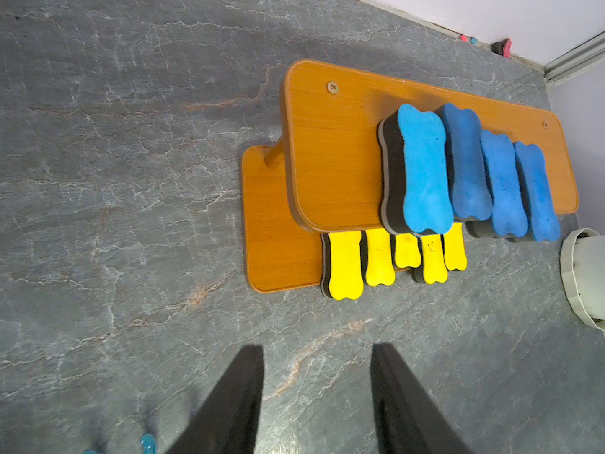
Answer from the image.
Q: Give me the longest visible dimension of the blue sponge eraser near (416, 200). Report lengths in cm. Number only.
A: 7.1
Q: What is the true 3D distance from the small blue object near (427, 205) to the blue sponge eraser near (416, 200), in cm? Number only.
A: 0.9
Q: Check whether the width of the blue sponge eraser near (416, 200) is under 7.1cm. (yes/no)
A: yes
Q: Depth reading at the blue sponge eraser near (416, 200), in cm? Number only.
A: 15.5
